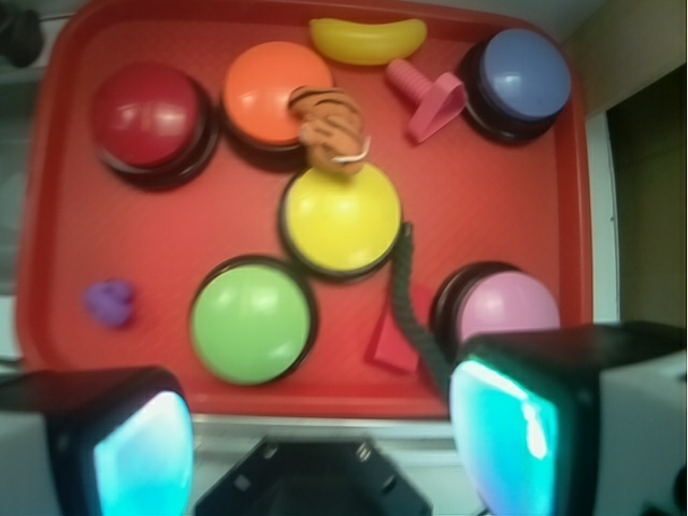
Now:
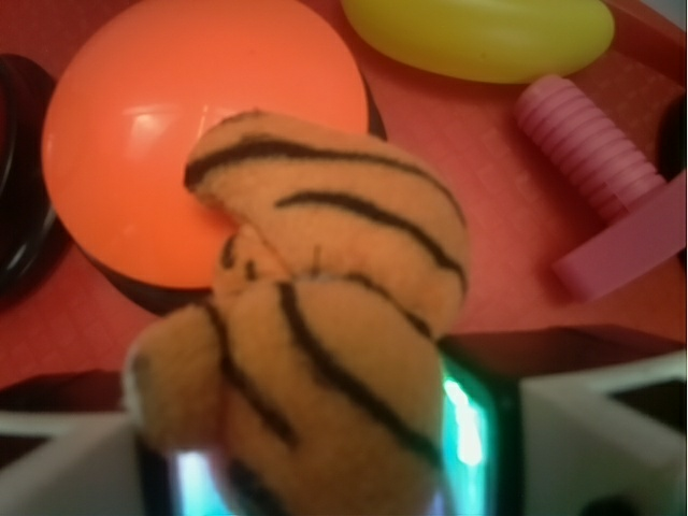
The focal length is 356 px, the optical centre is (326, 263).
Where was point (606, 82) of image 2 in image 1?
[429, 54]
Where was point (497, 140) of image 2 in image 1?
[382, 87]
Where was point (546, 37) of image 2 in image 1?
[392, 43]
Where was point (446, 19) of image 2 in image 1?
[353, 43]
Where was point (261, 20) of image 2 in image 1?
[290, 54]
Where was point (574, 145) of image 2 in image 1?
[406, 83]
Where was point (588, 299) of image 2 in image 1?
[418, 138]
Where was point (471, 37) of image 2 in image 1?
[363, 48]
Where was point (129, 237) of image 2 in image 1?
[264, 127]
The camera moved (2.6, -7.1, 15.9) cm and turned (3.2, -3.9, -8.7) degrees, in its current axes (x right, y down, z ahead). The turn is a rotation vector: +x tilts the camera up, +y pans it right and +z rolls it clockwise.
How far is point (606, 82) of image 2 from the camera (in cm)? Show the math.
Match in image 1: (429, 54)
Lens distortion: too large to triangulate
Depth ≈ 10.9 cm
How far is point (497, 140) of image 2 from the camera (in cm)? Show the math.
Match in image 1: (382, 87)
Lens distortion: small
Corrected for the turn = (382, 87) rotated by (-3.2, 3.9, 8.7) degrees = (430, 121)
Shift in x = 430 - 497 = -67 px
Pixels from centre = 430 - 326 = 104 px
Depth = (focal length · move right - pixels from centre · move ahead) / shift = (356 · 2.6 - 104 · 15.9) / (-67) = (925.6 - 1653.6) / (-67) = -728 / (-67) = 10.9 cm
